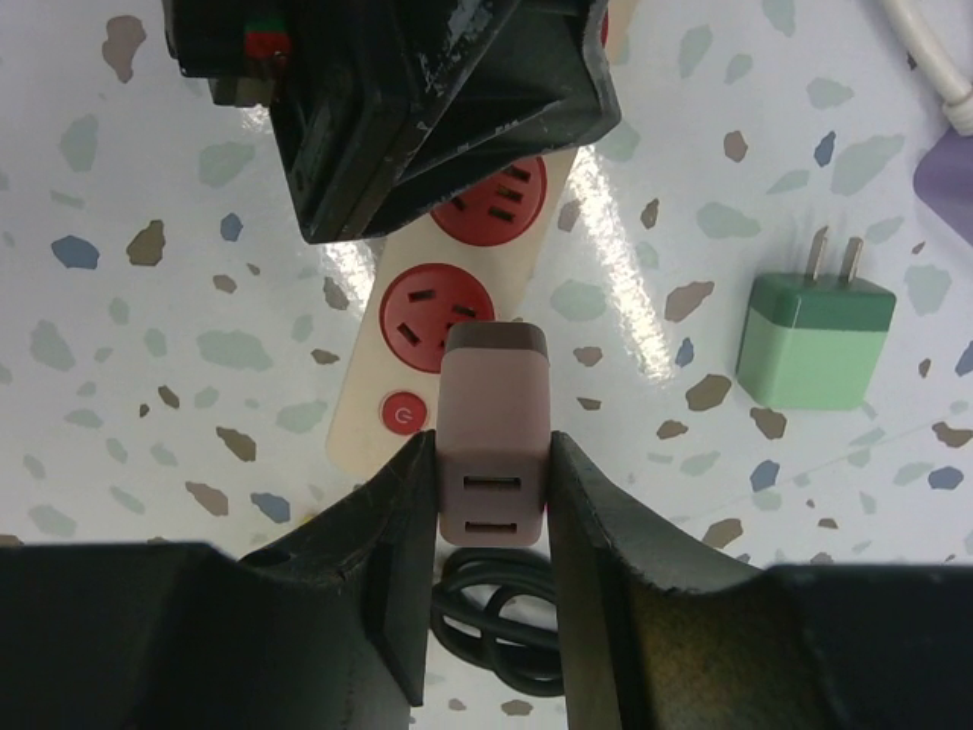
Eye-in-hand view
**Question:** If a ripple spread out evenly in all directions from the camera, which object would it pass second, the pink USB charger at column 494, row 380 or the plug at column 815, row 330?
**Answer:** The plug

**Question:** If the image were spun half a turn in its own plane, would the pink USB charger at column 494, row 380 lie to the right or left of the plug at column 815, row 330?
**Answer:** Right

**Question:** If a flash went off at the camera, which object would its light reach last, the plug at column 815, row 330 or the pink USB charger at column 494, row 380?
**Answer:** The plug

**Question:** Scanning the image left to right, which of the pink USB charger at column 494, row 380 or the plug at column 815, row 330 would the arm reach last?
**Answer:** The plug

